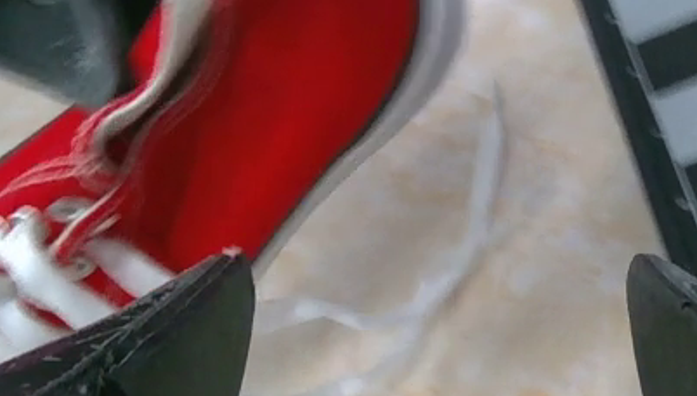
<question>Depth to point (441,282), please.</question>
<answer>34.0cm</answer>
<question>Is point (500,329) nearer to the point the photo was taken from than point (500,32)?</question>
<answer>yes</answer>
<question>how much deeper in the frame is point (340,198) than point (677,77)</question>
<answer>9.7cm</answer>
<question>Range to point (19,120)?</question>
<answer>62.6cm</answer>
